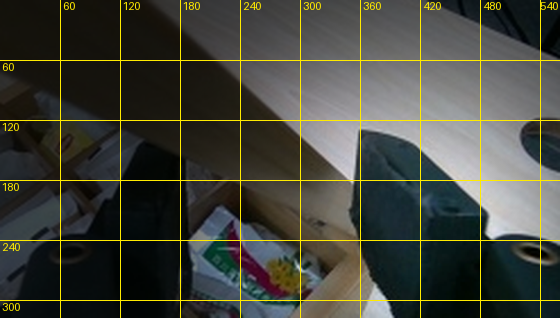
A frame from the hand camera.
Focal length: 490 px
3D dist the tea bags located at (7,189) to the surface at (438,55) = 33.6 cm
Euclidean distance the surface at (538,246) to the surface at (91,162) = 23.2 cm
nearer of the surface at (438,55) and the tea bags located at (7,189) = the tea bags located at (7,189)
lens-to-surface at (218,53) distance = 41.3 cm
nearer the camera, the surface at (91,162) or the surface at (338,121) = the surface at (91,162)
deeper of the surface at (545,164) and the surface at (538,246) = the surface at (545,164)
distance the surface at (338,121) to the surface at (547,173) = 14.0 cm
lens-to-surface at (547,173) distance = 34.6 cm
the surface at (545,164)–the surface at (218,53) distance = 25.6 cm
